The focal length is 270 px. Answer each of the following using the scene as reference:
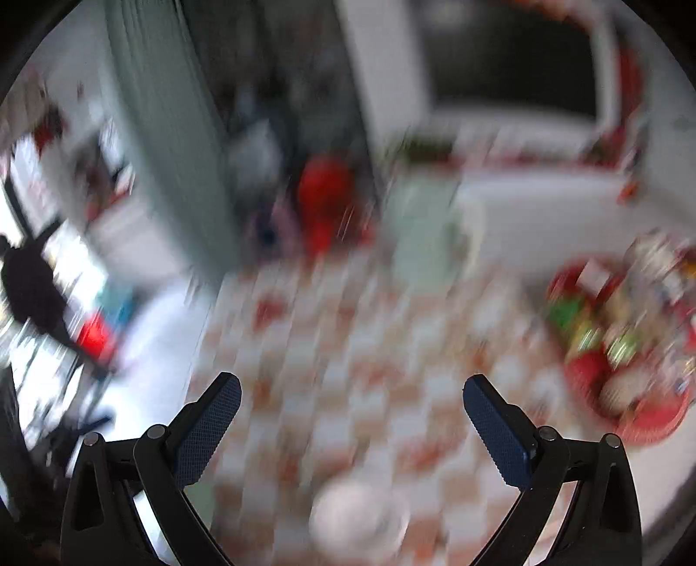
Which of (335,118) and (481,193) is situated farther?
(335,118)

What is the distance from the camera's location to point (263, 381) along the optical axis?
488mm

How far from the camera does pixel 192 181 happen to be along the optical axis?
1294mm

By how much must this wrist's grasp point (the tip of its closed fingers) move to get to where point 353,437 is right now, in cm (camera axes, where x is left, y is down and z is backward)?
(-0.6, 17.9, -24.8)

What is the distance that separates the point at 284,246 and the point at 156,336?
117.3 cm

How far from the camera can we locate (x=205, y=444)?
7.3 cm

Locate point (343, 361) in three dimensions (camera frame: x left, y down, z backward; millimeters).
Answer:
(9, 115, -481)

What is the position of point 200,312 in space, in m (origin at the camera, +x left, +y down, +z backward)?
(1.021, 0.099, -1.642)

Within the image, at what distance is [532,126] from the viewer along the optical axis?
153.8 cm

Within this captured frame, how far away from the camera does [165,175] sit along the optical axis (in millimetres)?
1101

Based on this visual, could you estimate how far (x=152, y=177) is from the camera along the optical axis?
1.01m

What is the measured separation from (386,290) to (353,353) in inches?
6.52

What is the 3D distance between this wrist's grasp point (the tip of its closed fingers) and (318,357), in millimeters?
384

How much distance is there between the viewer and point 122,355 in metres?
1.52

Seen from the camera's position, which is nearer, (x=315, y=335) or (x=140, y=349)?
(x=315, y=335)

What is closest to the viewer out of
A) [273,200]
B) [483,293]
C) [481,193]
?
[483,293]

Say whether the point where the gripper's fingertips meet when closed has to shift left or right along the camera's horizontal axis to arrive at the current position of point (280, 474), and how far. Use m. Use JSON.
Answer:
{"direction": "left", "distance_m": 0.110}

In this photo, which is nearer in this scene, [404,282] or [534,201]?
[404,282]

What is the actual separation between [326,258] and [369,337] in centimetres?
29.8

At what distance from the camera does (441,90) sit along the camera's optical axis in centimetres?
145.3

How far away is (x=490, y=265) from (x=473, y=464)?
43.3 cm

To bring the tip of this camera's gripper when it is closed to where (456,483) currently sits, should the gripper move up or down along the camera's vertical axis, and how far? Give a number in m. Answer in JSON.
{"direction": "down", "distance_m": 0.222}

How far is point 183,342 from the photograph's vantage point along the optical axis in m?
1.47

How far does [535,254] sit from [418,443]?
158.1 cm

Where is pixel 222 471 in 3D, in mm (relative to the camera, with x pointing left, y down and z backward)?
(224, 306, -363)

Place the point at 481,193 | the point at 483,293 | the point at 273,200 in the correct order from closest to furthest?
the point at 483,293 < the point at 481,193 < the point at 273,200

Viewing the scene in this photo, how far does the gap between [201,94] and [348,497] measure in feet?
7.36
